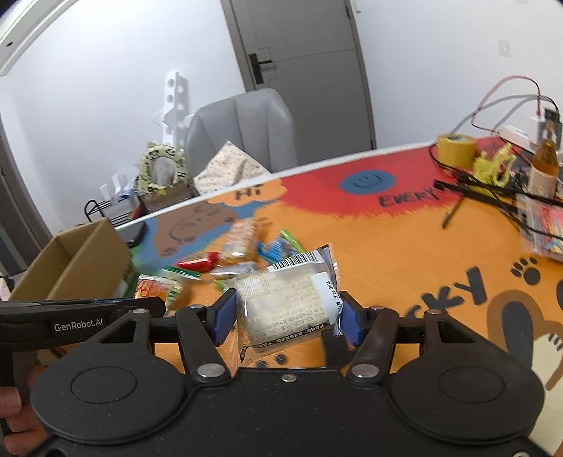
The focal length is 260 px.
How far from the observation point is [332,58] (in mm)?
1525

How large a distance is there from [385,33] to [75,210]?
2871 millimetres

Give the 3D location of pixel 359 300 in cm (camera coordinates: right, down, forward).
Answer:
(6.4, 6.3, 23.0)

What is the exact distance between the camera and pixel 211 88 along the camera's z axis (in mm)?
1570

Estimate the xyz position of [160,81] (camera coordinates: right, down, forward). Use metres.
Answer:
(-0.915, -1.067, 1.476)

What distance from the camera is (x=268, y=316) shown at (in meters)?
0.120

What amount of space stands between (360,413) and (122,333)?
0.077 metres

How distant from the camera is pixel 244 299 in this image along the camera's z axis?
128mm

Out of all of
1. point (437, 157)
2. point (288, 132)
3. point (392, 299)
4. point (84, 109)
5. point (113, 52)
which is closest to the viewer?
point (392, 299)

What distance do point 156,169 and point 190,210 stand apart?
132.8 cm

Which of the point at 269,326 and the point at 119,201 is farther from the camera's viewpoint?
the point at 119,201

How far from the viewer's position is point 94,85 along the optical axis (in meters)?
1.362

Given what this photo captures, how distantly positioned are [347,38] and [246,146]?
123.4 cm

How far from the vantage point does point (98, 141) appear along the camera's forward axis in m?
1.619

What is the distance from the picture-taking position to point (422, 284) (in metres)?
0.223

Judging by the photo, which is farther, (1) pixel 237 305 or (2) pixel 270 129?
(2) pixel 270 129

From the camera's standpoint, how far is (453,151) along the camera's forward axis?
0.365 m

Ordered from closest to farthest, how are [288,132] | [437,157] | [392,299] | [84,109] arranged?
[392,299]
[437,157]
[288,132]
[84,109]

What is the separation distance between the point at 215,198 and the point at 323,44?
1602mm

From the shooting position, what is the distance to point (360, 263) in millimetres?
268

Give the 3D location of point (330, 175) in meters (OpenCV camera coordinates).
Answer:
(0.074, -0.101, 0.462)

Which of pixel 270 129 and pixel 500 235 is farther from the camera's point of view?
pixel 270 129

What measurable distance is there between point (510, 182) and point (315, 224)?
0.312m
